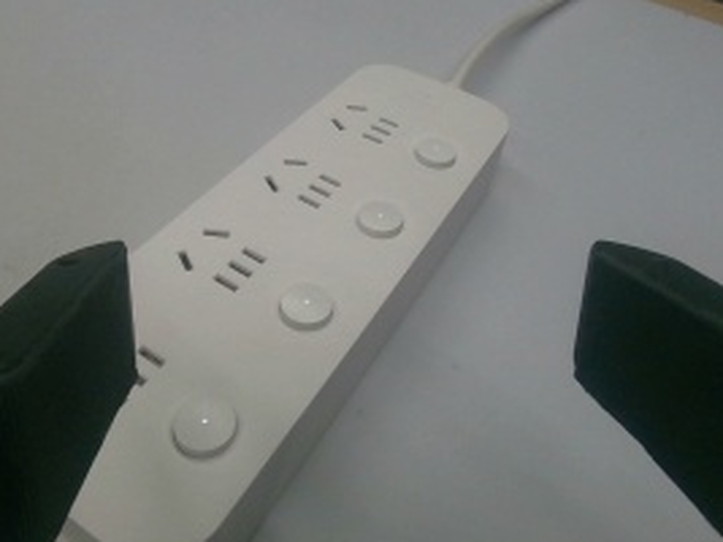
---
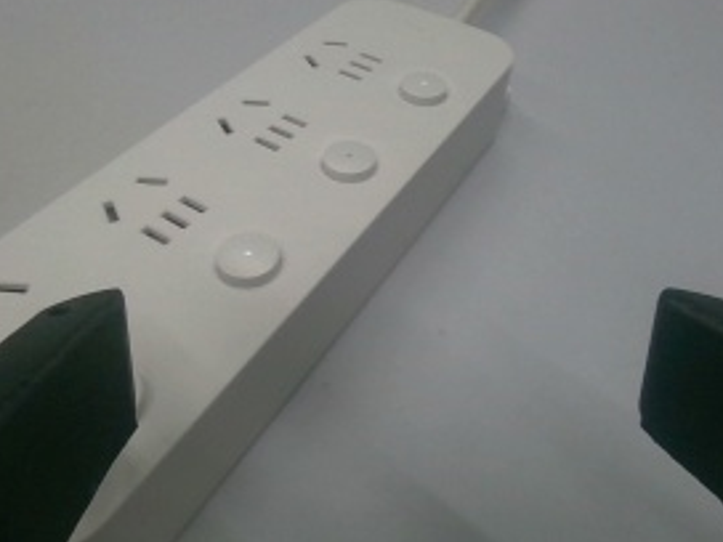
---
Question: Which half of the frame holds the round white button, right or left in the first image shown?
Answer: left

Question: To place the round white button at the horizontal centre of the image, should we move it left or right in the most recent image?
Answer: right

